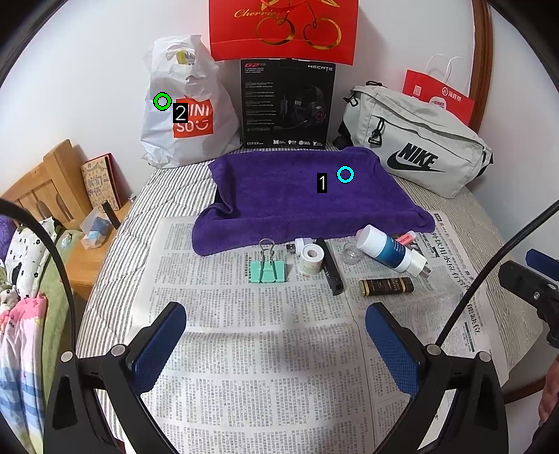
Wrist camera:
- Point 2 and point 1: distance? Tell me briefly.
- About 425 millimetres apart.
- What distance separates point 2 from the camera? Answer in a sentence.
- It's about 332 millimetres away.
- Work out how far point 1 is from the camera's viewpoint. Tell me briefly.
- Looks like 424 millimetres.
